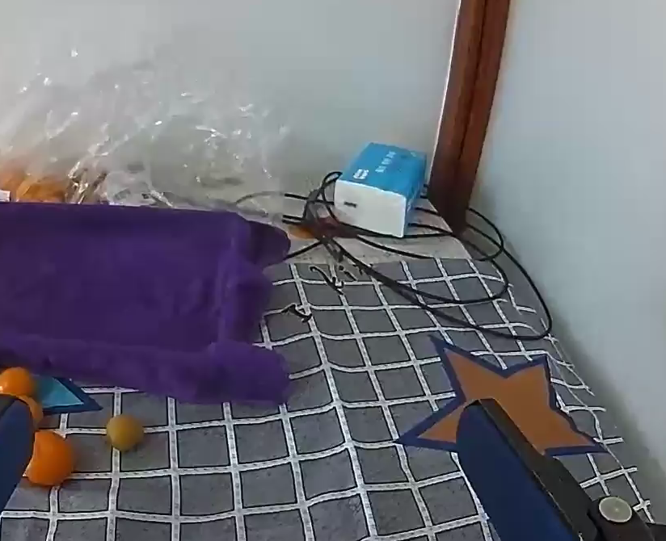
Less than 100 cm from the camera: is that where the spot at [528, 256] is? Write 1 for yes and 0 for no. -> 1
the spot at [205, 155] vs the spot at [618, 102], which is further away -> The spot at [205, 155]
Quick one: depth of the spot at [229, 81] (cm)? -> Approximately 60.5 cm
